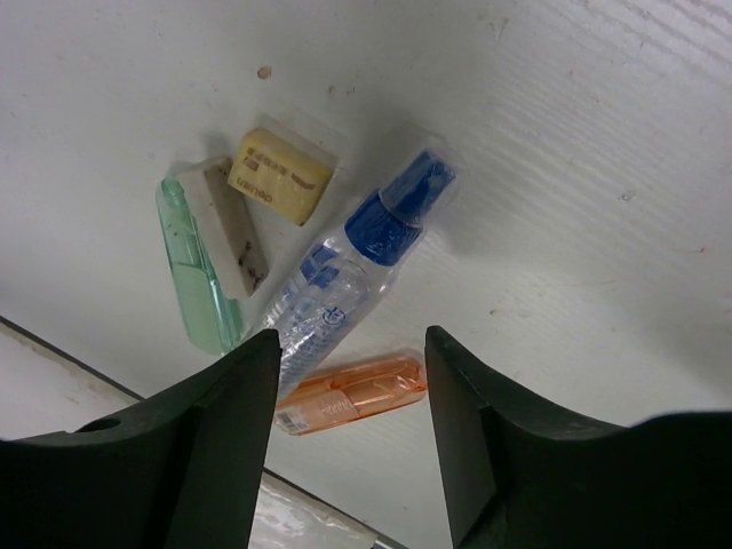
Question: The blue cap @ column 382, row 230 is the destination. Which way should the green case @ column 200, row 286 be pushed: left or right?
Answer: Right

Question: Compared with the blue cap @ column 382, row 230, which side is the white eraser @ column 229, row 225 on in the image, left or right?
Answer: Left

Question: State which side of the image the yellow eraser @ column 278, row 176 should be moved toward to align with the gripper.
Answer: Right

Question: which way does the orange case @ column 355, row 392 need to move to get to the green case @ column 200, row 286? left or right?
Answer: Left

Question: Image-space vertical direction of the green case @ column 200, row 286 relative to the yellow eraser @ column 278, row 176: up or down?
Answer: Down

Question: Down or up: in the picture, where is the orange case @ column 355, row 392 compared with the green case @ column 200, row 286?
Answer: Down

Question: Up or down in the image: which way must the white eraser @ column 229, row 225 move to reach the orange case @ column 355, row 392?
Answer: Down

